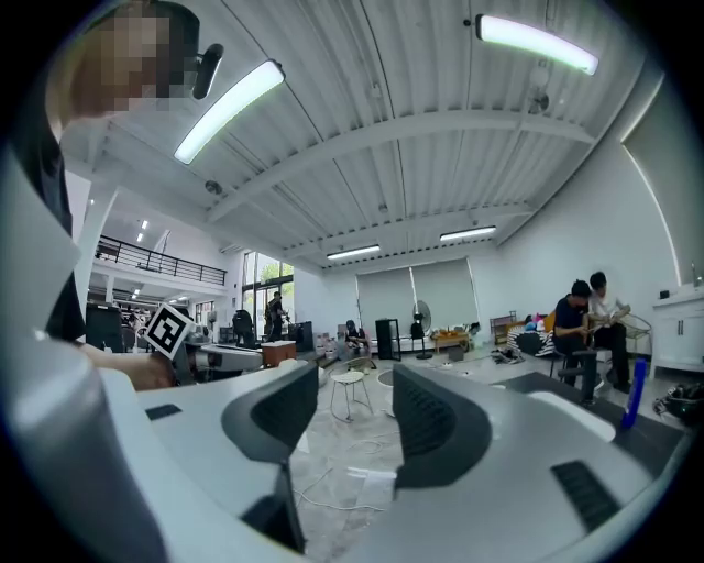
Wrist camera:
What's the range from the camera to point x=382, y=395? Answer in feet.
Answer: The camera is 7.2 ft from point x=382, y=395.
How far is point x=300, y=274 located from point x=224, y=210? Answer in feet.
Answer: It's about 13.9 ft.
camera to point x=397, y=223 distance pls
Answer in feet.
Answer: The camera is 10.2 ft from point x=397, y=223.
